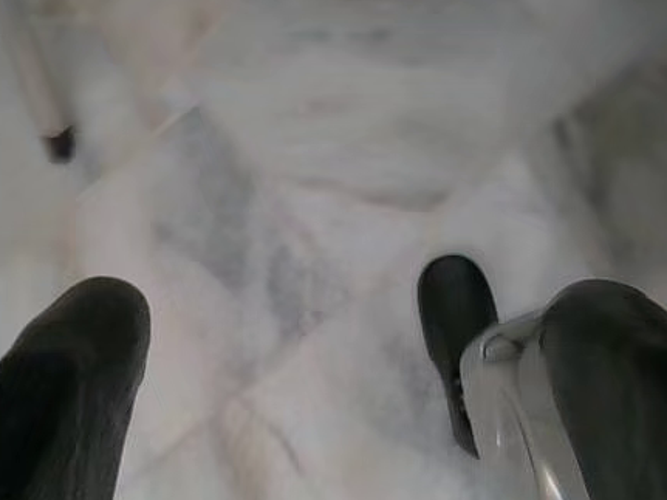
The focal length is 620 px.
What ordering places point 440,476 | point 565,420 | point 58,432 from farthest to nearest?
point 440,476
point 565,420
point 58,432

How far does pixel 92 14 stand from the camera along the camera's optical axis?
26.00 inches

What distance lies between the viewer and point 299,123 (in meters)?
0.63

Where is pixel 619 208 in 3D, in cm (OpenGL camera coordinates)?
(26.8, 3.9, -60.5)

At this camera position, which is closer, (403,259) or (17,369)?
(17,369)

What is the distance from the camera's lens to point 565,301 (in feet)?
0.34

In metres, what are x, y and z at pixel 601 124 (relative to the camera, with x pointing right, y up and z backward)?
(0.253, 0.118, -0.612)

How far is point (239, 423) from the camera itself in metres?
0.62

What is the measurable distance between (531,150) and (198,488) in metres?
0.47

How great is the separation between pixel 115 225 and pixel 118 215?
0.033 feet

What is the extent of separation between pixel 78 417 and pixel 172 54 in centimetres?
63.7

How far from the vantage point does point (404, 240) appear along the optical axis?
61.6 cm

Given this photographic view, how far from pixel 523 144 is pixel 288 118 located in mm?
230

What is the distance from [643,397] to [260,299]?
22.10 inches

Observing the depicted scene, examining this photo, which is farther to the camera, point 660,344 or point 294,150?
point 294,150

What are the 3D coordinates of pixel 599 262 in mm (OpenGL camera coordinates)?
(250, -12, -602)

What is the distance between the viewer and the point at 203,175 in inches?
25.08

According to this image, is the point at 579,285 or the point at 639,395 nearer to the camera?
the point at 639,395

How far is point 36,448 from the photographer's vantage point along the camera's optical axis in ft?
0.19

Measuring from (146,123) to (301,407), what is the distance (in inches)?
13.04

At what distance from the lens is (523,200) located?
61.1 centimetres

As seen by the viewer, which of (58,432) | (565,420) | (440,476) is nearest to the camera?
(58,432)

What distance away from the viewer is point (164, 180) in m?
0.64
